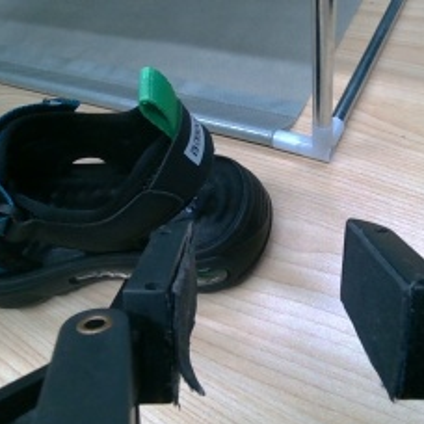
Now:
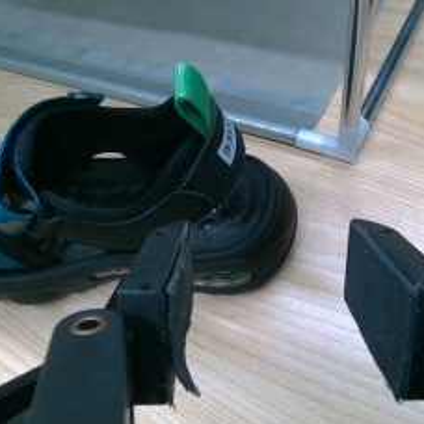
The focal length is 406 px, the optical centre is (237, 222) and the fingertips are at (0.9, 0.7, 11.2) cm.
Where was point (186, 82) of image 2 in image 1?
[151, 86]
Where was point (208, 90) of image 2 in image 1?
[177, 94]
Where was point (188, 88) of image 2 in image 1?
[152, 91]
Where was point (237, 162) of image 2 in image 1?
[205, 162]
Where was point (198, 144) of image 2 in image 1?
[164, 144]
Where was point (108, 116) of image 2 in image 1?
[84, 121]
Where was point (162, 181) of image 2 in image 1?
[131, 181]
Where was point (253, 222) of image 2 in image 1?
[227, 220]
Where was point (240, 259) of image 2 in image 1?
[215, 257]
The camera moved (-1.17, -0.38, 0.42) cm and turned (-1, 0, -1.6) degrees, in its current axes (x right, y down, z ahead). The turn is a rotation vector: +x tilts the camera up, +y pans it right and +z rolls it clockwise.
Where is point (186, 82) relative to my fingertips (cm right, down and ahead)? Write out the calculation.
Same point in image 1: (151, 86)
Lens distortion: small
Corrected for the turn = (151, 86) rotated by (1, 0, 1.6) degrees = (154, 76)
Parallax in x = 154 − 186 = -32 px
Pixels from centre = 154 − 237 = -83 px
Depth = (focal length × move right − pixels from centre × move ahead) ÷ parallax = (406 × (-1.17) − (-83) × 0.42) ÷ (-32) = (-475.02 − (-34.86)) ÷ (-32) = -440.16 ÷ (-32) = 13.8 cm
Right of the camera = (x − centre x) × depth ÷ focal length = (186 − 237) × 13.8 ÷ 406 = -1.7 cm
Down from the camera = (y − centre y) × depth ÷ focal length = (82 − 222) × 13.8 ÷ 406 = -4.8 cm
From the fingertips = (right, down, depth) − fingertips = (-1.7, -4.8, 13.8) − (0.9, 0.7, 11.2) = (-2.6, -5.5, 2.6) cm
Between the fingers? no
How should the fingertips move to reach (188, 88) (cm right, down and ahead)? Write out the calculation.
Same point in image 1: (152, 91)
Lens distortion: small
Corrected for the turn = (152, 91) rotated by (1, 0, 1.6) degrees = (155, 81)
Parallax in x = 155 − 188 = -33 px
Pixels from centre = 155 − 237 = -82 px
Depth = (focal length × move right − pixels from centre × move ahead) ÷ parallax = (406 × (-1.17) − (-82) × 0.42) ÷ (-33) = (-475.02 − (-34.44)) ÷ (-33) = -440.58 ÷ (-33) = 13.4 cm
Right of the camera = (x − centre x) × depth ÷ focal length = (188 − 237) × 13.4 ÷ 406 = -1.6 cm
Down from the camera = (y − centre y) × depth ÷ focal length = (88 − 222) × 13.4 ÷ 406 = -4.4 cm
From the fingertips = (right, down, depth) − fingertips = (-1.6, -4.4, 13.4) − (0.9, 0.7, 11.2) = (-2.5, -5.1, 2.2) cm
Between the fingers? no
